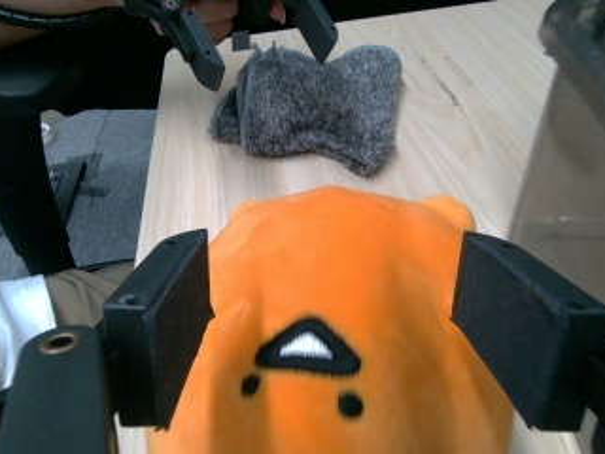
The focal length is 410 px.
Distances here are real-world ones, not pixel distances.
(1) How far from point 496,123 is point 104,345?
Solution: 34.3 cm
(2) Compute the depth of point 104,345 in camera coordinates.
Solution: 6.5 cm
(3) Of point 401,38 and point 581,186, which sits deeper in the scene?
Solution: point 401,38
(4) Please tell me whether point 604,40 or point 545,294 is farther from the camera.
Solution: point 604,40
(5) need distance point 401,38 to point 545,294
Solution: 43.3 cm
